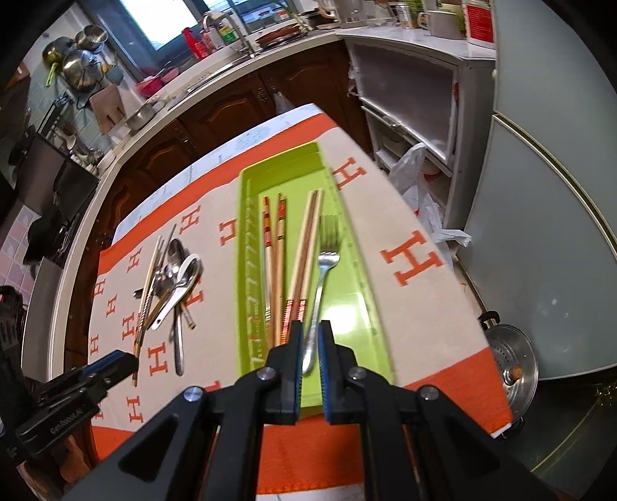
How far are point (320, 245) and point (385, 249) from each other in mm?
67

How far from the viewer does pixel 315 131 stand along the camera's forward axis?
1.288ft

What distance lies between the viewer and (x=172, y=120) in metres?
0.72

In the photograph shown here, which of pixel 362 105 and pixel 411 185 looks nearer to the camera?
pixel 411 185

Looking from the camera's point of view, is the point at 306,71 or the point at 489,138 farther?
the point at 306,71

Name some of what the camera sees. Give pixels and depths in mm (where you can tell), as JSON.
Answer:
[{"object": "window", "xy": [162, 19]}, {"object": "steel pot", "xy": [511, 354]}, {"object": "fork", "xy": [322, 285], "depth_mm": 235}, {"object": "green tray", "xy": [251, 231], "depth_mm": 271}]

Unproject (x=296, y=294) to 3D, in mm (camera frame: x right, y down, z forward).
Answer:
(-13, 28, 231)

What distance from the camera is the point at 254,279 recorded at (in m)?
0.24

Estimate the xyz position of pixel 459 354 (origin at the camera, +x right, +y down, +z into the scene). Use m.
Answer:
(0.122, 0.073, 0.157)

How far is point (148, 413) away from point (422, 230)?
433 millimetres

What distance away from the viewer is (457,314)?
17.1 centimetres

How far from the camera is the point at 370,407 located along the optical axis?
0.06m

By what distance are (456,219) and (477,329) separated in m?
0.64

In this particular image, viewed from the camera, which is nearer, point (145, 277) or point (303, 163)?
point (303, 163)

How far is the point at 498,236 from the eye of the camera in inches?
18.40

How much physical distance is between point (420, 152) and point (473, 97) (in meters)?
0.25

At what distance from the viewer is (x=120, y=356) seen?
0.14 meters

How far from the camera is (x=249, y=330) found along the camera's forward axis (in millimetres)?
205
